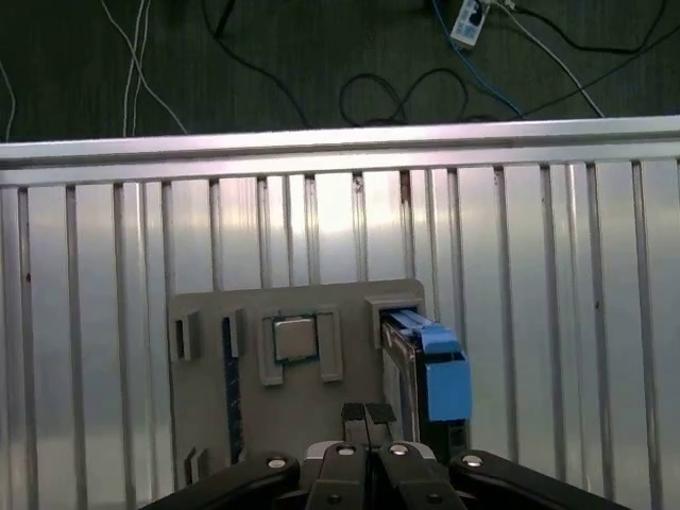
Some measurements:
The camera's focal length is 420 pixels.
If a ripple spread out evenly in all directions from the camera, which object would it pass second, the small square processor chip near (295,340) or the disk?
The small square processor chip.
Does moving the small square processor chip near (295,340) leftward, as the camera sees it, eat into the gap between it and the disk?
No.
After rotating the picture half a turn, is the disk on the right or left of the small square processor chip near (295,340)?
Left.
